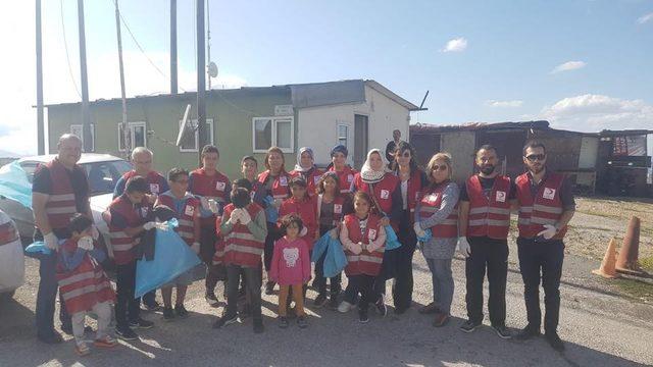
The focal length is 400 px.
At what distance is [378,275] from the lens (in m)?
4.47

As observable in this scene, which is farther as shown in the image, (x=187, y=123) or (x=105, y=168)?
(x=187, y=123)

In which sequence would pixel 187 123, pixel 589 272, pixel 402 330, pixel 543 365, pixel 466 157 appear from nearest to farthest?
pixel 543 365, pixel 402 330, pixel 589 272, pixel 187 123, pixel 466 157

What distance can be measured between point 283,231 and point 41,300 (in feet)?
7.70

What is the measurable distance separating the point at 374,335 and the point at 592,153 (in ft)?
71.9

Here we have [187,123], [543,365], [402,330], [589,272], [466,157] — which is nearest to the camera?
[543,365]

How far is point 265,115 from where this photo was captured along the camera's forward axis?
12.0 m

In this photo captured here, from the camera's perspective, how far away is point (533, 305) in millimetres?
3898

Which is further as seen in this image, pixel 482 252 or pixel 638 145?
pixel 638 145

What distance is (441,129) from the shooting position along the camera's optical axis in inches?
813

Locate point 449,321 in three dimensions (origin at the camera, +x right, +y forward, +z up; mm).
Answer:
(1330, 4316, -1496)

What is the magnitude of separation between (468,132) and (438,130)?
59.7 inches

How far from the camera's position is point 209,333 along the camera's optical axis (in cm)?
394

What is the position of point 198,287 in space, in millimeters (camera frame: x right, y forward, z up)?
(-1660, 5172, -1356)

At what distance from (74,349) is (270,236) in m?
2.17

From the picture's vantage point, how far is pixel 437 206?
414 centimetres

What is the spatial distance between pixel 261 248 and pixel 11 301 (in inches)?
120

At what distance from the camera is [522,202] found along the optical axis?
12.8ft

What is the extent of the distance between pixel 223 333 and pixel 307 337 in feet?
2.73

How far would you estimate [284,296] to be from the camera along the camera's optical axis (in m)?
4.16

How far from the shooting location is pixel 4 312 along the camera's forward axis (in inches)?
169

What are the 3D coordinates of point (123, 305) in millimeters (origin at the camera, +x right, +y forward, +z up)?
(-1944, 3828, -1170)
